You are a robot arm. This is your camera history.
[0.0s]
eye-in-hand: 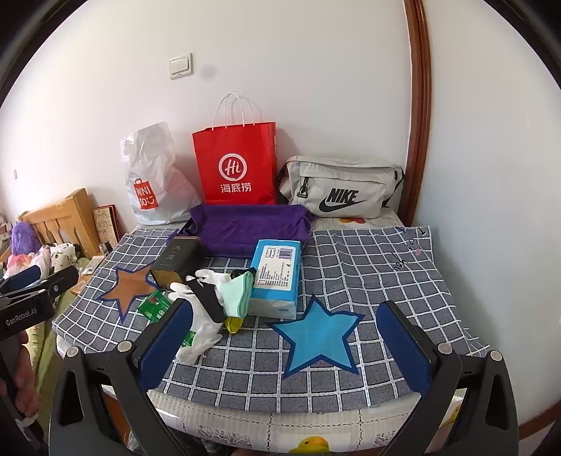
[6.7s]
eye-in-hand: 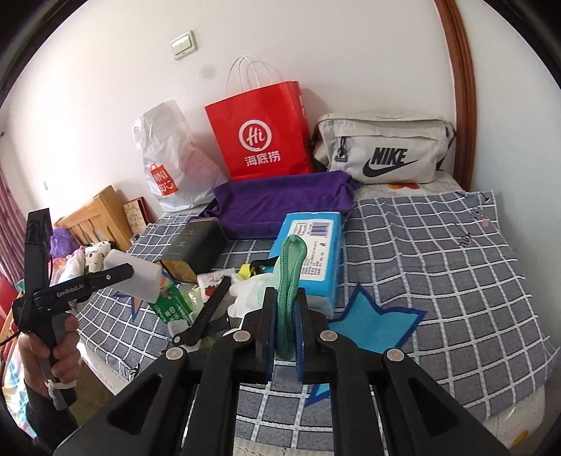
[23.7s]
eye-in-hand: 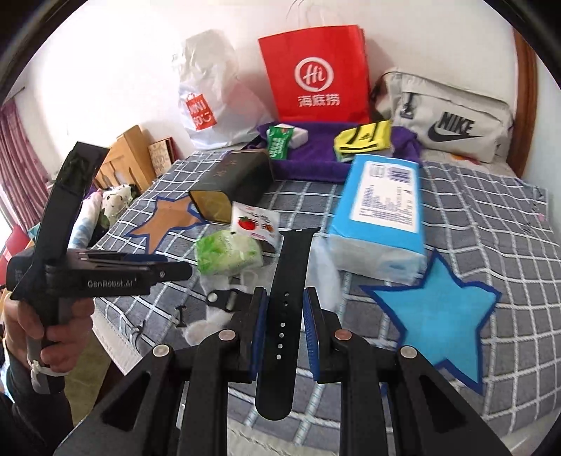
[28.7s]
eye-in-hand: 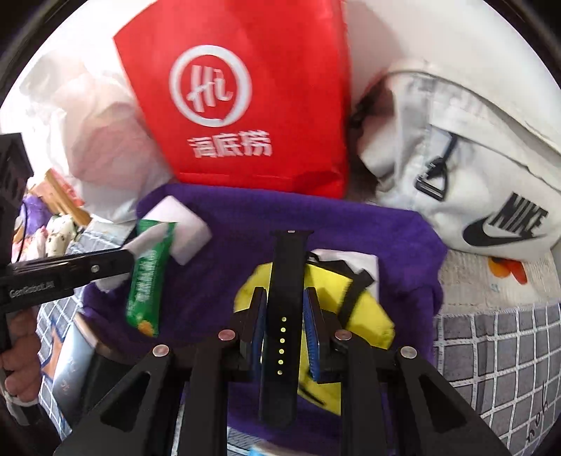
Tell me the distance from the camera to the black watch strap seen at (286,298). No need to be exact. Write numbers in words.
five inches
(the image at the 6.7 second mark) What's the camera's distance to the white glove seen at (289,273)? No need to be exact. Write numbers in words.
five inches
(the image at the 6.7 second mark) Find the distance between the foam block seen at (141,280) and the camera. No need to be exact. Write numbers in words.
nine inches
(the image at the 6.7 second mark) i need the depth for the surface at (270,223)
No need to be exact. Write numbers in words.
fifteen inches
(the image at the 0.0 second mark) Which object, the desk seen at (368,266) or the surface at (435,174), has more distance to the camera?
the surface at (435,174)
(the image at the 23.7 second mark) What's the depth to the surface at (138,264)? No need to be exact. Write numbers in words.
five inches
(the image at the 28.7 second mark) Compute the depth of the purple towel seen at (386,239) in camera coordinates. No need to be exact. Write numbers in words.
seven inches
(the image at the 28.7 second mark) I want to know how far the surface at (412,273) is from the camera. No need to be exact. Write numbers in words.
six inches
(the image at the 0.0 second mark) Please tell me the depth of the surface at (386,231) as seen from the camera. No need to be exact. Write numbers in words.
twenty-three inches
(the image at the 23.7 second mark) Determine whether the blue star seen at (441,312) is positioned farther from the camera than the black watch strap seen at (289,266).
yes
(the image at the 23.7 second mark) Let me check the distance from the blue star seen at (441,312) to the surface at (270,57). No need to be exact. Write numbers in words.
twenty-two inches
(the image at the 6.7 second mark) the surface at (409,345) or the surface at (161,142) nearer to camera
the surface at (409,345)
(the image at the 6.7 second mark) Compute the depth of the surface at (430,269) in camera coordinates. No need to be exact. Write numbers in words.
ten inches
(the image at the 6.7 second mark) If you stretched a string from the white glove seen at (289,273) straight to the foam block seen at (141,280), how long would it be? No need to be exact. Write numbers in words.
eight inches
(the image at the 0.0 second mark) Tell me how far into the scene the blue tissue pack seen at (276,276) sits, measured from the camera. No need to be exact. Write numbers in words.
fifteen inches
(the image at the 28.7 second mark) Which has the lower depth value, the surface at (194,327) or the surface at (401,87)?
the surface at (401,87)
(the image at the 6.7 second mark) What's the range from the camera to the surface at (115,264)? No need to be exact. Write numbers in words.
eight inches
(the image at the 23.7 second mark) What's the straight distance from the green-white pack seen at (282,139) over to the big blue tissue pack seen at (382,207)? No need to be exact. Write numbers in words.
twelve inches
